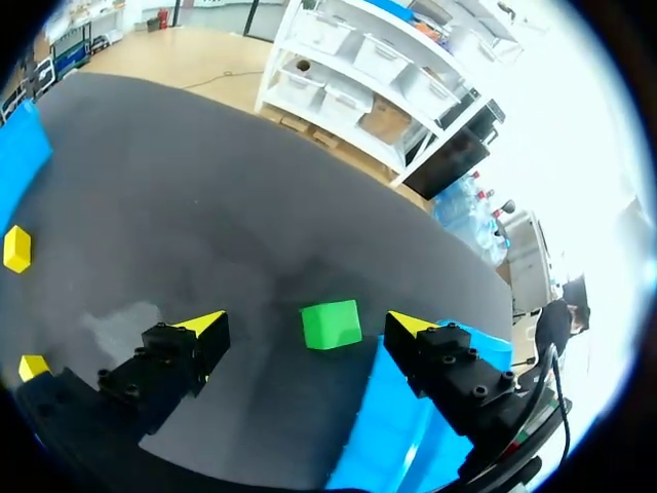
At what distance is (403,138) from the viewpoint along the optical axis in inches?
57.37

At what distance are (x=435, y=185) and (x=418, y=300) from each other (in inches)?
58.23

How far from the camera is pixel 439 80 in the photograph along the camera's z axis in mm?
785

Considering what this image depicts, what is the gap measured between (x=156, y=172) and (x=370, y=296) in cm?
22.0

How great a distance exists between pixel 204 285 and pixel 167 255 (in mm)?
36

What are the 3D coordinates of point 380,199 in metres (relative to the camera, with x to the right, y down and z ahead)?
(0.074, -0.045, 0.234)

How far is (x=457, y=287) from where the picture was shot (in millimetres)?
239

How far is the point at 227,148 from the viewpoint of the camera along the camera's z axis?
18.4 centimetres

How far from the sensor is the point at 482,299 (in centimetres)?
25.9

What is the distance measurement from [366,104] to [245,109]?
0.790 m

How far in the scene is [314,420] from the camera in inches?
4.79

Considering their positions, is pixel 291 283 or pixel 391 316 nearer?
pixel 391 316

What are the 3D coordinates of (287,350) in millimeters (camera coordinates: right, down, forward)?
(-19, 79, 140)

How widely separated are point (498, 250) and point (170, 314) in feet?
5.384

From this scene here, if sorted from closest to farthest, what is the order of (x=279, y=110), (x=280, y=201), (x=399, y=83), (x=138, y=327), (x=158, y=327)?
(x=158, y=327) < (x=138, y=327) < (x=280, y=201) < (x=399, y=83) < (x=279, y=110)

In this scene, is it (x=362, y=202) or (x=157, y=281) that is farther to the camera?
(x=362, y=202)

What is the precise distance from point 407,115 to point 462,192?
666 millimetres

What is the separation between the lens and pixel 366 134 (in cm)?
131.2

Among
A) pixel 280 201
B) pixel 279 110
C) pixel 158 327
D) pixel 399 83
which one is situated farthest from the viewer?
pixel 279 110

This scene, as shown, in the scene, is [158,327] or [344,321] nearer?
[158,327]

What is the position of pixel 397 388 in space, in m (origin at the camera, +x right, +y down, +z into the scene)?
(0.057, 0.103, 0.116)

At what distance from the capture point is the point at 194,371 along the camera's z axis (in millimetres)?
62

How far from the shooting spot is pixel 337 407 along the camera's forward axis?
0.132 m
